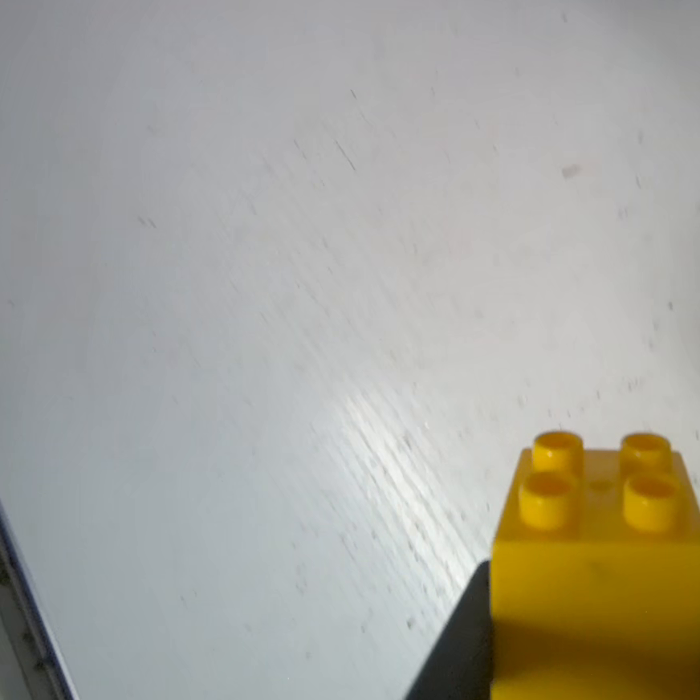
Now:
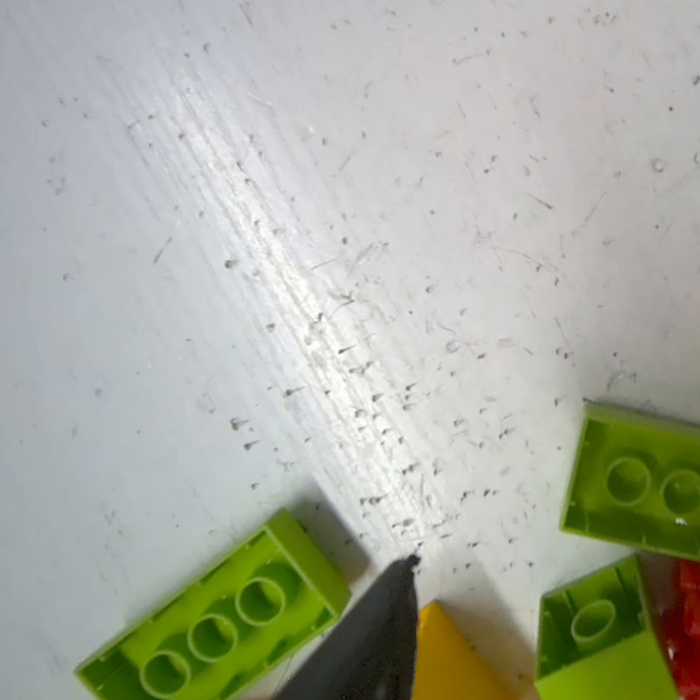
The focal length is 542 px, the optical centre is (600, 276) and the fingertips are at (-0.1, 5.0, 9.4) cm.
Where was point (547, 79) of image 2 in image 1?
[605, 436]
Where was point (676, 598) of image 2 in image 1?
out of view
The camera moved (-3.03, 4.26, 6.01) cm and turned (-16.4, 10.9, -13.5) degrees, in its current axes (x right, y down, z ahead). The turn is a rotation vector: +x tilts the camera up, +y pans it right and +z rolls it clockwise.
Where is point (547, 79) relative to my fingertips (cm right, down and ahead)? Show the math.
In image 1: (605, 436)
Lens distortion: small, but non-square pixels can throw off triangulation
Depth by eye ≈ 14.9 cm
Right of the camera ≈ -1.4 cm
Down from the camera ≈ -5.1 cm
From the fingertips = (right, down, depth) − fingertips = (-1.4, -5.1, 14.9) − (-0.1, 5.0, 9.4) = (-1.3, -10.1, 5.5) cm
If I closed now, would that point be between the fingertips? no
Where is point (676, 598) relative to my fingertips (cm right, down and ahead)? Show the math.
In image 1: out of view, so can't triangulate
Depth by eye ≈ 15.8 cm
Right of the camera ≈ 2.2 cm
Down from the camera ≈ 8.8 cm
From the fingertips = (right, down, depth) − fingertips = (2.2, 8.8, 15.8) − (-0.1, 5.0, 9.4) = (2.3, 3.8, 6.4) cm
If I closed now, would that point be between the fingertips? no
